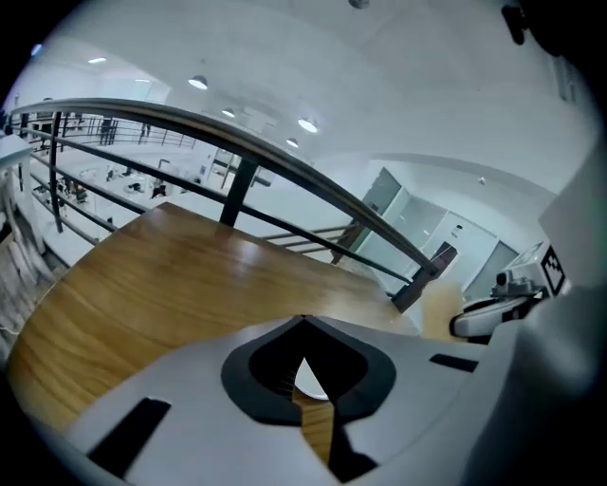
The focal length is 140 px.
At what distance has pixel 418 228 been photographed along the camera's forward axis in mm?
3025

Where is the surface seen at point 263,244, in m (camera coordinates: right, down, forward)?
(-0.125, -0.005, 0.452)

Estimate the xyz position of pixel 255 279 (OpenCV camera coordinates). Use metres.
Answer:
(-0.105, 0.076, 0.312)

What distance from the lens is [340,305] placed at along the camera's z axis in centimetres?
39.7

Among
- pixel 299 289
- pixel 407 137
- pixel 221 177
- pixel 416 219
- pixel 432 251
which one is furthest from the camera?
pixel 221 177

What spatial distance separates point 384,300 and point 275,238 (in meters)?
1.776

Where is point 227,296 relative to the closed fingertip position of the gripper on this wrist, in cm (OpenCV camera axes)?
(-14.5, 4.0, 12.8)

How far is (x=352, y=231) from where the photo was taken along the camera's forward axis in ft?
7.835

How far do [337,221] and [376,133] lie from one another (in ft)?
6.562

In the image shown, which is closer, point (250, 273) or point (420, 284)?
point (250, 273)

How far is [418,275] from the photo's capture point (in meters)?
0.971

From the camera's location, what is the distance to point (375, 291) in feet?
2.021

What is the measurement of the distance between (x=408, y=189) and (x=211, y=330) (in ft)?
15.184

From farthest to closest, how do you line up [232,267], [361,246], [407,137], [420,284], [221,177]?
[221,177] → [361,246] → [407,137] → [420,284] → [232,267]

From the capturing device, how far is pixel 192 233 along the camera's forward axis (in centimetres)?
31.2

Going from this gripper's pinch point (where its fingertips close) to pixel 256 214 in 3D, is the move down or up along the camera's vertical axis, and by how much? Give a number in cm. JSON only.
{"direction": "up", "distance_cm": 16.9}

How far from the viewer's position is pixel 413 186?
3075 mm

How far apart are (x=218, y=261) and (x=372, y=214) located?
0.619 metres

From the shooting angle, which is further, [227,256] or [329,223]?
[329,223]

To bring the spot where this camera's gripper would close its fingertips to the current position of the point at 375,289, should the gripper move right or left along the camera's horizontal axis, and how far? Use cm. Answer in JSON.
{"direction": "right", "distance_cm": 34.6}

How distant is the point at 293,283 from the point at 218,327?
0.218m

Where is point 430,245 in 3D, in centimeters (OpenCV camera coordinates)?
(297.3, -1.2, 269.8)

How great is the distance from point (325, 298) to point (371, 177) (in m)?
3.681

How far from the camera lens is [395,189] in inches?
129.85

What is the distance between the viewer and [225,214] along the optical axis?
1.581 ft

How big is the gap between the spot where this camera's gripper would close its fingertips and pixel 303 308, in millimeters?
224

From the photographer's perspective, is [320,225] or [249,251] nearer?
[249,251]
